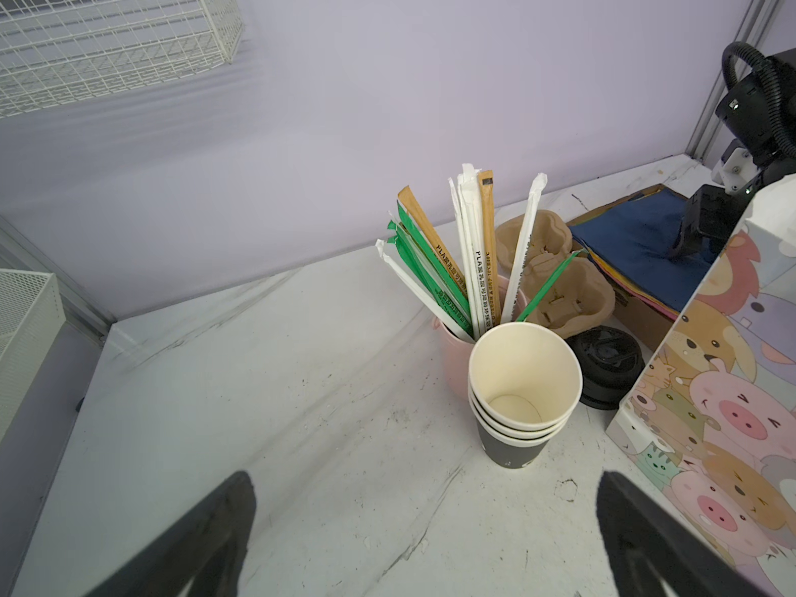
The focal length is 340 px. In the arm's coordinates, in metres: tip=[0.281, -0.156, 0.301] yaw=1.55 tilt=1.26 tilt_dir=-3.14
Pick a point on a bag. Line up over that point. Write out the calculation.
Bag: at (773, 400)
Where the gripper would land: below the image
Offset right in the image ≈ 0.194 m
Offset up in the image ≈ 0.069 m
Image right, in the arm's axes = (cos(yaw), sin(yaw)) = (cos(1.55), sin(1.55)) = (0.021, 1.000)
Image up, in the arm's axes = (-sin(yaw), cos(yaw)) = (-1.000, 0.021)
Move = offset right * image right + offset up * image up = 0.194 * (0.021, 1.000) + 0.069 * (-1.000, 0.021) = (-0.065, 0.195) m
Goal = tip + move = (0.281, -0.156) + (-0.065, 0.195) = (0.216, 0.039) m
Length of the move = sqrt((-0.065)^2 + 0.195^2) = 0.206 m
Already lined up (within 0.02 m)? 0.206 >= 0.02, so no
